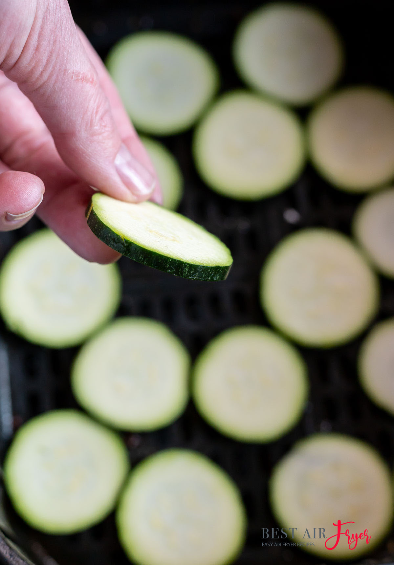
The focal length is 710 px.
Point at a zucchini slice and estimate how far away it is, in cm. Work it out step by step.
Location: (159, 238)
Endpoints: (87, 208), (229, 267)
Size in the image = √((229 - 87)² + (267 - 208)²) = 154 px
Actual size ≈ 4.7 cm
Distance from the camera = focal length · actual size / size in the image = 710 · 4.7 / 154 = 21.7 cm
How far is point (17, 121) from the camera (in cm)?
26.5
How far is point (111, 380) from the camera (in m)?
0.317
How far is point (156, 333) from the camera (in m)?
0.323
